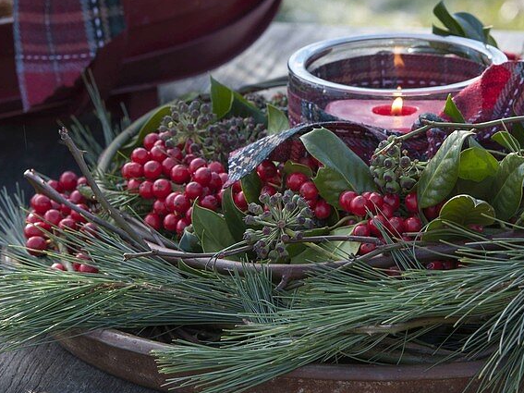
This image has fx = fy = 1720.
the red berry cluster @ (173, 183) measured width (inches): 2.0
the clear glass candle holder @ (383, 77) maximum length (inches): 4.6
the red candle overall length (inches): 2.3
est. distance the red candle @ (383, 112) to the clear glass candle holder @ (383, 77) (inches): 2.7
